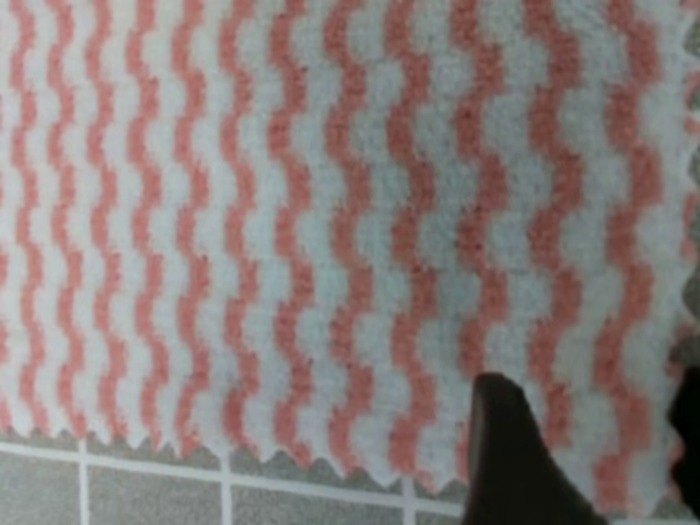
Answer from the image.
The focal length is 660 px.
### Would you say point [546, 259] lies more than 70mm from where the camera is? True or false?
true

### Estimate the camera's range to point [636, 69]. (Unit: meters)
0.123

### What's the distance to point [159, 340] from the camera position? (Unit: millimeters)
171

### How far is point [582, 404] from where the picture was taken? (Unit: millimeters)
130

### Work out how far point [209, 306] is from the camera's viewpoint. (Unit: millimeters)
164

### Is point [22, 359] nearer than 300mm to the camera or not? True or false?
true

